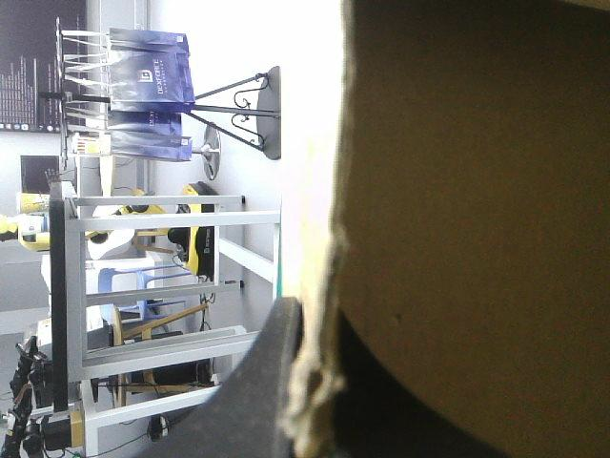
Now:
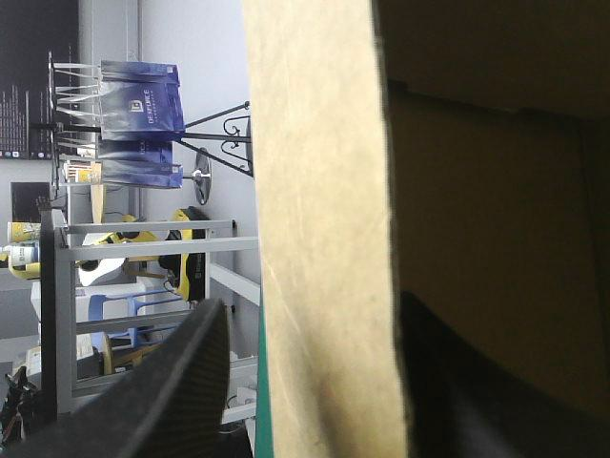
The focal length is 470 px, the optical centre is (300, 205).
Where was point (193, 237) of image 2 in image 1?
[203, 211]
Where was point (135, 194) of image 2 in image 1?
[144, 168]
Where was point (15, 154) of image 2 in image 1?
[24, 126]
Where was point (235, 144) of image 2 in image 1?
[246, 117]
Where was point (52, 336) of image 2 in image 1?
[63, 306]
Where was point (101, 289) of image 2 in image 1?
[111, 263]
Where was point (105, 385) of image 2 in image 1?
[116, 355]
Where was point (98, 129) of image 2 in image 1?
[107, 99]
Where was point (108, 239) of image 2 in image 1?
[117, 212]
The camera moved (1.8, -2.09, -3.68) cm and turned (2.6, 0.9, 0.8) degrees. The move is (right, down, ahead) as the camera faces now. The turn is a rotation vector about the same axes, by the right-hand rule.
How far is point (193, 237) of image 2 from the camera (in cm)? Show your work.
Match in image 1: (203, 211)
Lens distortion: small
Without the rotation = (203, 211) rotated by (-2.6, -0.9, -0.8) degrees = (195, 234)
Parallax in y = 234 - 237 = -3 px, too small to triangulate
Depth by eye ≈ 345.8 cm
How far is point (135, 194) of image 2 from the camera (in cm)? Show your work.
Match in image 1: (144, 168)
Lens distortion: small
Without the rotation = (144, 168) rotated by (-2.6, -0.9, -0.8) degrees = (136, 191)
Parallax in y = 191 - 194 = -3 px, too small to triangulate
Depth by eye ≈ 577.6 cm
